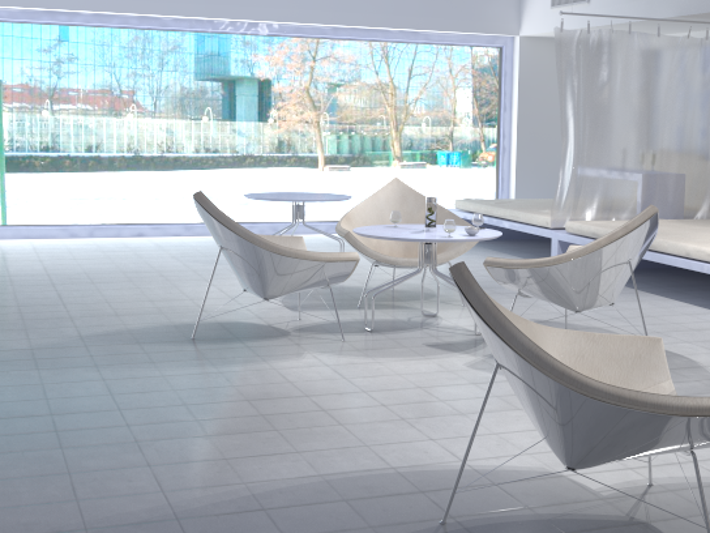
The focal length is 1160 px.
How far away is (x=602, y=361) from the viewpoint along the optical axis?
3.63 meters

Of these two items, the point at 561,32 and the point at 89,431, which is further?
the point at 561,32

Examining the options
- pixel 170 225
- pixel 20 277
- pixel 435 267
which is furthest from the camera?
pixel 170 225

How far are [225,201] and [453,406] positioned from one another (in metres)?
8.30

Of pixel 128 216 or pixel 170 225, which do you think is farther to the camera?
pixel 128 216

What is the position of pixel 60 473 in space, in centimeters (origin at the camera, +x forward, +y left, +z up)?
(381, 93, -66)

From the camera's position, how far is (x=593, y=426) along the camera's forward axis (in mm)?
2962

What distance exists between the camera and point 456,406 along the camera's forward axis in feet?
15.3

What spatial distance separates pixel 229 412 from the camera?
15.0ft

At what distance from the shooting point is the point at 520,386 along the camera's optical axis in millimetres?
3131

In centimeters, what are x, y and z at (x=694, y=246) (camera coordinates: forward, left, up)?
(712, -213, 13)

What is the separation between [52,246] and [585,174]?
14.7 feet

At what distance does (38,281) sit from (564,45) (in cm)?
417

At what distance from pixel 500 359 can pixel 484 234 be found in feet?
10.2

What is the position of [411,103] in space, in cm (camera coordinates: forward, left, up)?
(1320, -65, 186)

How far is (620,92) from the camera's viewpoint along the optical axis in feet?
29.2

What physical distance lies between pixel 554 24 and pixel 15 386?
7.31 metres

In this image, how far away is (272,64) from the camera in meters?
12.6

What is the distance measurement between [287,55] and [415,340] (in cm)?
724

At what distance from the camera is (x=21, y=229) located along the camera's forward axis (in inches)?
413

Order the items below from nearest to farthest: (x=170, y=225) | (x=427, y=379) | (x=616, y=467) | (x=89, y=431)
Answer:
1. (x=616, y=467)
2. (x=89, y=431)
3. (x=427, y=379)
4. (x=170, y=225)

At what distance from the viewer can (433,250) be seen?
6336mm

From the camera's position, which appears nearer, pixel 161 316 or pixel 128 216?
pixel 161 316
